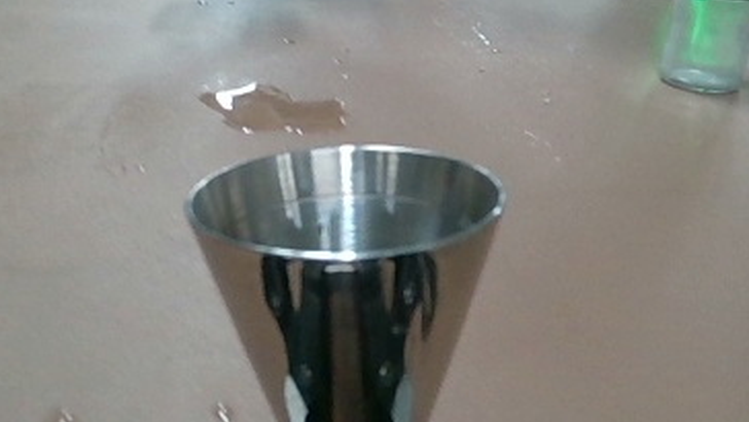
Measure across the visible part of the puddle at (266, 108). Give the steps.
Actual span ≈ 9.7 cm
Endpoints: (208, 108), (342, 108)
Apparent span = 342 - 208 = 134 px
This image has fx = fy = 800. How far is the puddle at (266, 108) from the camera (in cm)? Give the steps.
Depth = focal length · actual span / apparent span = 800 · 9.7 / 134 = 57.9 cm
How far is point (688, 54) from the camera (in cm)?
70.6
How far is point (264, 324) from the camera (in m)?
0.114
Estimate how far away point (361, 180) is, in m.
0.143
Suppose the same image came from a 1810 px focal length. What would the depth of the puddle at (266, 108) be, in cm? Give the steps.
Depth = focal length · actual span / apparent span = 1810 · 9.7 / 134 = 131.0 cm
